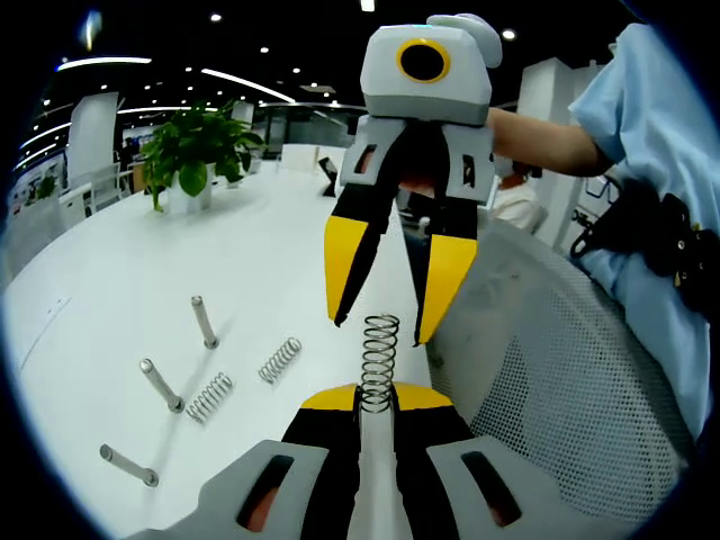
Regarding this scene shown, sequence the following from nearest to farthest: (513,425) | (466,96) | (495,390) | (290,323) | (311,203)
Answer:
(466,96)
(513,425)
(495,390)
(290,323)
(311,203)

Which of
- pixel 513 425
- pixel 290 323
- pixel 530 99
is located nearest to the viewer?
pixel 513 425

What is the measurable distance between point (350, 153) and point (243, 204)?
607 mm

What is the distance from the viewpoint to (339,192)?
128 millimetres

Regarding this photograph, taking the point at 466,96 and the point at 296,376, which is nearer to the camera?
the point at 466,96

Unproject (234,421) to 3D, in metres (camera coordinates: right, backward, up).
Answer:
(-0.110, -0.143, -0.121)

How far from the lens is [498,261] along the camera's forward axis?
0.825 feet

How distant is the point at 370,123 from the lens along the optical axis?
0.440 feet

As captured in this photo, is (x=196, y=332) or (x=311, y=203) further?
(x=311, y=203)

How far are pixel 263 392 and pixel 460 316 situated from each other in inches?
9.00

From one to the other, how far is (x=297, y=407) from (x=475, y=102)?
253 millimetres

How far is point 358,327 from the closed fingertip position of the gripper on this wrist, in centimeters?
15.7

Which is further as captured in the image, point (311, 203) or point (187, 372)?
point (311, 203)

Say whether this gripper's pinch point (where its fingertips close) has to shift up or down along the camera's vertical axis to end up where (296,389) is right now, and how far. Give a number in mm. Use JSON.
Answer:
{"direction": "down", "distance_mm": 46}

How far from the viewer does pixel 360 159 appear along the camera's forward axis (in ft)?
0.413

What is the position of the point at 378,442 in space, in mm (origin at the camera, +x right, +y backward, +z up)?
(7, -155, -136)

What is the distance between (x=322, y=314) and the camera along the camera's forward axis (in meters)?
0.280

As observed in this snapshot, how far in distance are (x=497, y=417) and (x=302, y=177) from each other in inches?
46.46

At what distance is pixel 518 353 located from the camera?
0.192 metres

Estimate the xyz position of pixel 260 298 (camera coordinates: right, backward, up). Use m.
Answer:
(-0.140, -0.283, -0.034)

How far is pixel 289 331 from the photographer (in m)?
0.247

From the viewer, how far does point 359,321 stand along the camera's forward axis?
0.924 feet

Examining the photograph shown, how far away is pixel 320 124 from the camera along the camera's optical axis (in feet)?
15.830

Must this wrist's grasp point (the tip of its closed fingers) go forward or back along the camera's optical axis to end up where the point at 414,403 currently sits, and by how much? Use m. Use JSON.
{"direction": "back", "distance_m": 0.032}

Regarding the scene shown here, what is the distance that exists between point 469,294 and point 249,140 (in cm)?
58.1

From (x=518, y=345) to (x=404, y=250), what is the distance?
32.3 cm

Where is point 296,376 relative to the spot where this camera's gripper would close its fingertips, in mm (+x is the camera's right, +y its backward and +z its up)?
(-71, -84, -38)
